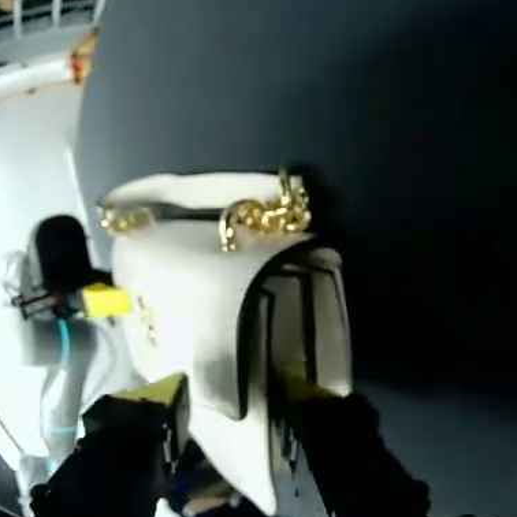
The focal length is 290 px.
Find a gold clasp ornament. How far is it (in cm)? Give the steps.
Pixel: (283, 216)
Edges: (220, 221), (306, 196)
Size in pixels = √((306 - 220)² + (221 - 196)²) = 90 px
True size ≈ 3.3 cm
Distance = focal length × true size / size in pixels = 290 × 3.3 / 90 = 10.6 cm
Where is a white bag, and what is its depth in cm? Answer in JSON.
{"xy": [194, 293], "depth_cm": 10.7}
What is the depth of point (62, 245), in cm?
29.2
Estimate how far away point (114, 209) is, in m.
0.212
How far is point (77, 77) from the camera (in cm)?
223.9
